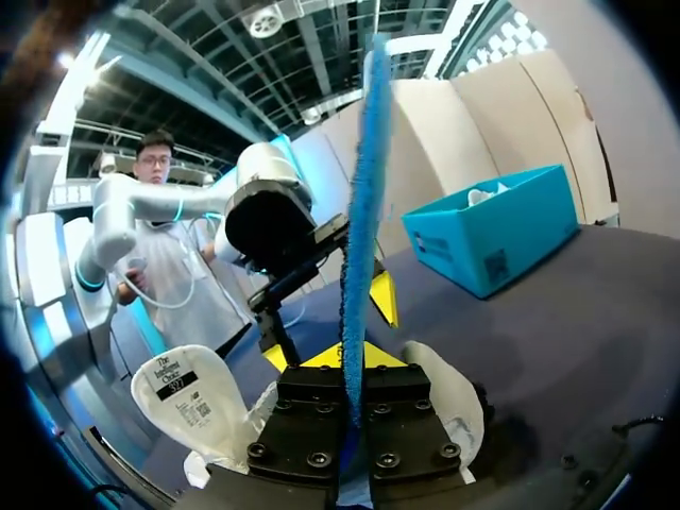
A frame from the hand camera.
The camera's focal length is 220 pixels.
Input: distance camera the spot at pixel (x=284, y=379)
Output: 74 millimeters
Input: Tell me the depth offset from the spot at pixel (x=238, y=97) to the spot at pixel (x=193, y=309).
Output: -3093 millimeters
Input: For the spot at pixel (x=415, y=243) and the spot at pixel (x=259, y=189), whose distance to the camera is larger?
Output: the spot at pixel (x=415, y=243)
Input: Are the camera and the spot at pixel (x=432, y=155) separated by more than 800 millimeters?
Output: yes
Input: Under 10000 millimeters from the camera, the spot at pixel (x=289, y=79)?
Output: yes
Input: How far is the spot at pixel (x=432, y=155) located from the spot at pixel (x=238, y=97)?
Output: 5164 millimeters
